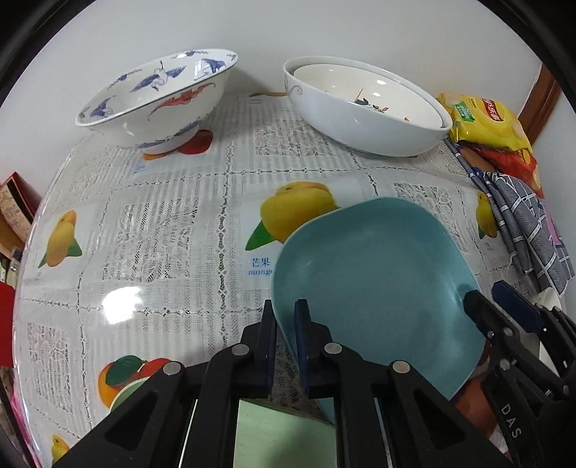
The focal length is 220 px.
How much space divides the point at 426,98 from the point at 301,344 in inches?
12.32

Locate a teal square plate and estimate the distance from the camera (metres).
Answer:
(378, 281), 0.141 metres

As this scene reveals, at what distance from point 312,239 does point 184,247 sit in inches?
3.50

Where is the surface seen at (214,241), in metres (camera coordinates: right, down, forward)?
(-0.049, -0.006, 0.149)

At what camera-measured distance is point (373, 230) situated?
151 millimetres

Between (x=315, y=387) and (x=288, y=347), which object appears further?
(x=288, y=347)

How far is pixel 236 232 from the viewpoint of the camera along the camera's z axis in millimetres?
152

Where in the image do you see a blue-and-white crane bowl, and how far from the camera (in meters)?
(158, 101), 0.114 meters

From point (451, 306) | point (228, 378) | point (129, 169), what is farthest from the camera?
point (129, 169)

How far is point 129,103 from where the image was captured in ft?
0.59

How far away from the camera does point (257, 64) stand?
0.737 feet

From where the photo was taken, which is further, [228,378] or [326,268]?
[326,268]

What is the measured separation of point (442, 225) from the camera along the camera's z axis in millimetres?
141

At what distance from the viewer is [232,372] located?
6.7cm

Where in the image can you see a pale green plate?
(284,436)

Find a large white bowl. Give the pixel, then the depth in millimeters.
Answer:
[367,119], 140 millimeters

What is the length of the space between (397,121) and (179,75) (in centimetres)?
26.4

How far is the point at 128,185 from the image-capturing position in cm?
17.1

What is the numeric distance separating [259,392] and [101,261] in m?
0.16

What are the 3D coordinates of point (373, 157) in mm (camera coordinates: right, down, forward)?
(93, -98, 204)

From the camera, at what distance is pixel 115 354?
108 mm
